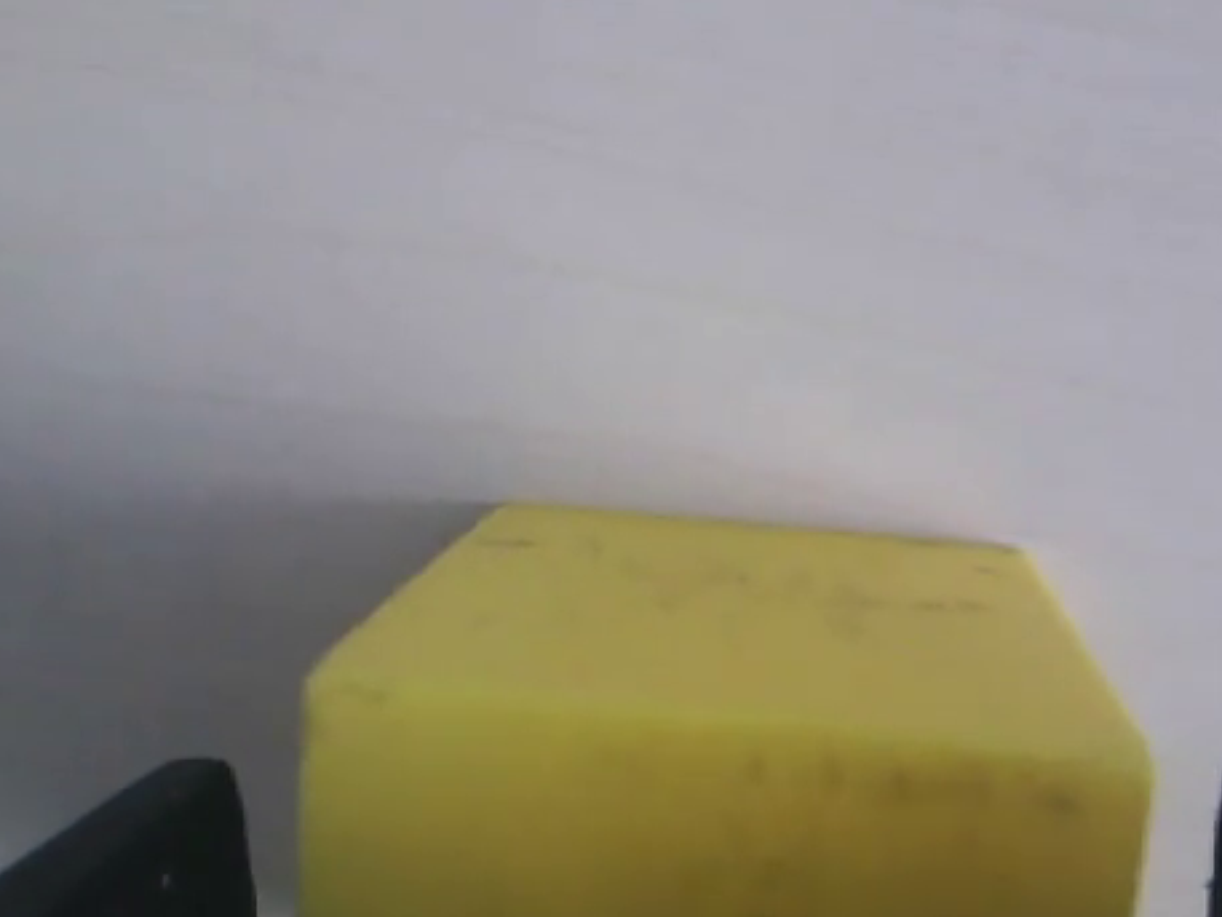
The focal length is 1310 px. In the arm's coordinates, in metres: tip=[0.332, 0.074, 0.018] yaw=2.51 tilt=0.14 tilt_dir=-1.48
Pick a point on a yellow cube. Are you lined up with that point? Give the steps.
Yellow cube: at (723, 827)
Where the gripper would land: (733, 853)
Offset right in the image ≈ 0.000 m
Offset up in the image ≈ 0.014 m
Image right, in the arm's axes = (cos(yaw), sin(yaw)) = (cos(2.51), sin(2.51)) = (-0.807, 0.590)
Image up, in the arm's axes = (-sin(yaw), cos(yaw)) = (-0.590, -0.807)
Move = offset right × image right + offset up × image up = 0.000 × (-0.807, 0.590) + 0.014 × (-0.590, -0.807) = (-0.008, -0.011) m
Goal = tip + move = (0.332, 0.074) + (-0.008, -0.011) = (0.324, 0.063) m
Length of the move = √((-0.008)² + (-0.011)²) = 0.014 m
Lined up (within 0.02 m)? 0.014 < 0.02, so yes
